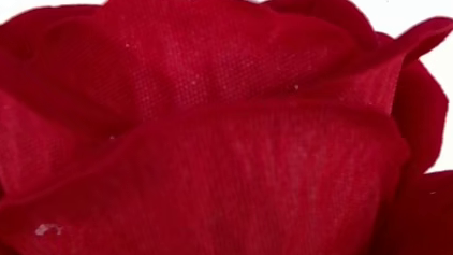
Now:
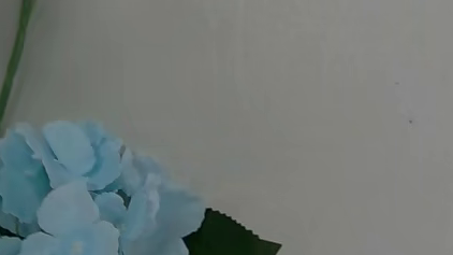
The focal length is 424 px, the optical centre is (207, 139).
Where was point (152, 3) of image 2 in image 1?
out of view
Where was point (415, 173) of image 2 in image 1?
out of view
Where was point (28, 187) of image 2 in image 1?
out of view
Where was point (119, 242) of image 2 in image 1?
out of view
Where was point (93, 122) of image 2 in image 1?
out of view
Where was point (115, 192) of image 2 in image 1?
out of view
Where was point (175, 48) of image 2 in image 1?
out of view
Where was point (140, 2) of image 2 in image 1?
out of view
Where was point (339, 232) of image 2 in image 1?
out of view
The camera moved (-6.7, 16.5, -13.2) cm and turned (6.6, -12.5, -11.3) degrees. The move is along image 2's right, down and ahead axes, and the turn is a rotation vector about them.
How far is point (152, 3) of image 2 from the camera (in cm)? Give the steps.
In image 1: out of view, so can't triangulate
Estimated depth ≈ 25.7 cm
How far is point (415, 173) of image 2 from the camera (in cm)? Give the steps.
In image 1: out of view, so can't triangulate
Estimated depth ≈ 22.2 cm
